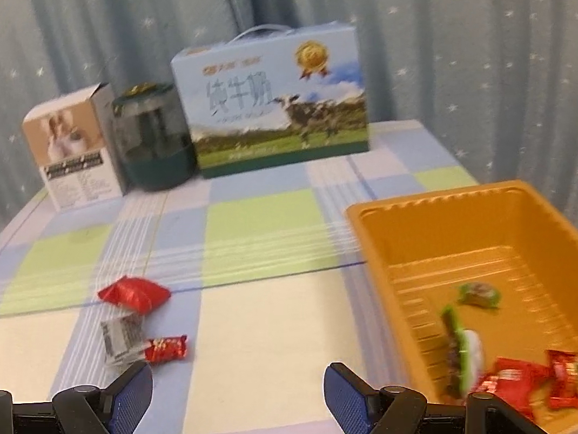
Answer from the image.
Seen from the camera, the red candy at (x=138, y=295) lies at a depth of 40.2cm.
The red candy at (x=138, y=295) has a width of 3.5cm.
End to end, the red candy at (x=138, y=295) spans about 6.0cm.
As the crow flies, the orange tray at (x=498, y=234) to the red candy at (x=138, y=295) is 38.8cm.
